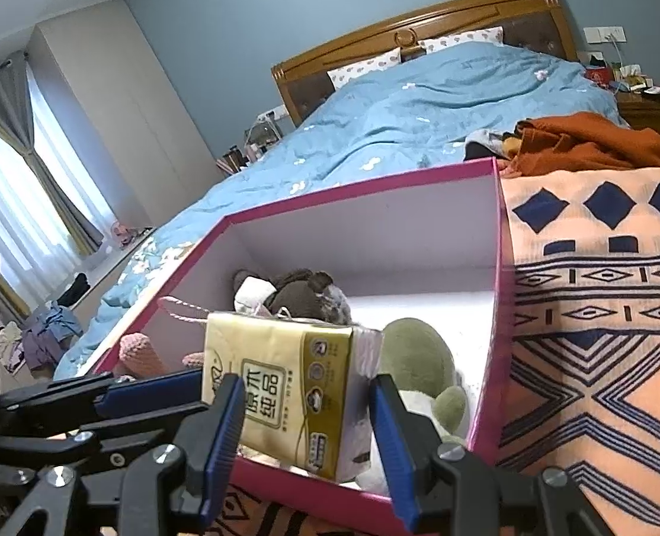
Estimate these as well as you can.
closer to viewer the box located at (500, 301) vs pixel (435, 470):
pixel (435, 470)
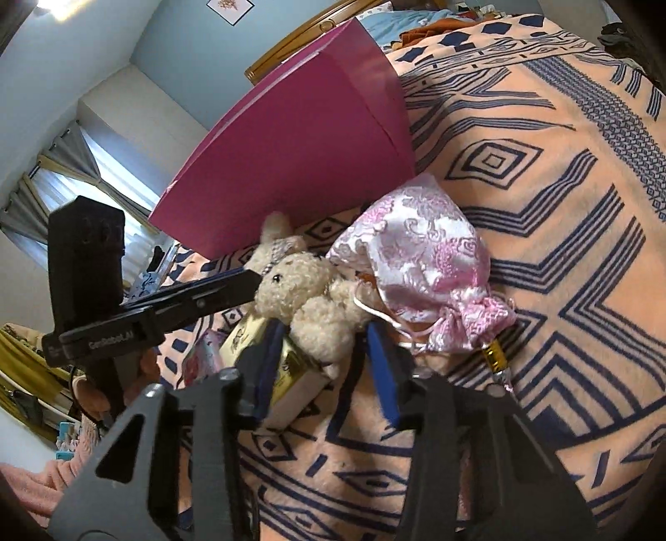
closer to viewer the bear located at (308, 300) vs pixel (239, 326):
bear located at (308, 300)
